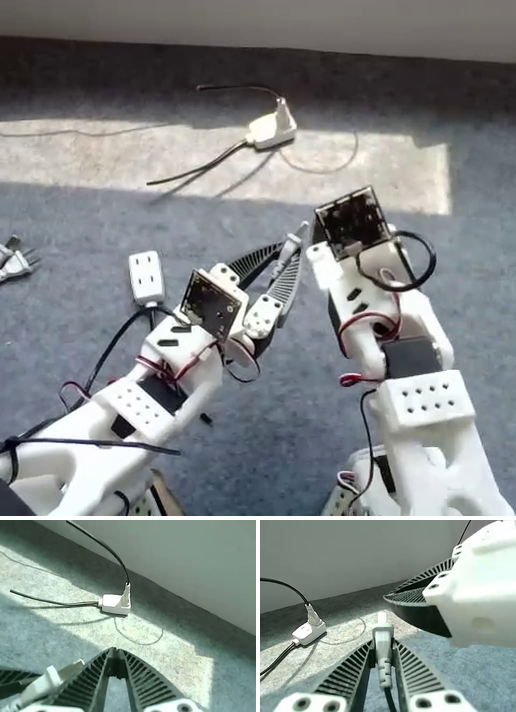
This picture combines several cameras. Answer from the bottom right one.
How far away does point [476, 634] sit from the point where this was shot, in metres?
0.084 m
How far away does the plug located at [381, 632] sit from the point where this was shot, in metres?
0.134 m
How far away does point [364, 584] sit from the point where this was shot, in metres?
0.479 m
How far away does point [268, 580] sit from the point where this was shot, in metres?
0.215 m
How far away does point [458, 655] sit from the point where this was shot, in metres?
0.280 m
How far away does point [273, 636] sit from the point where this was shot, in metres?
0.312 m
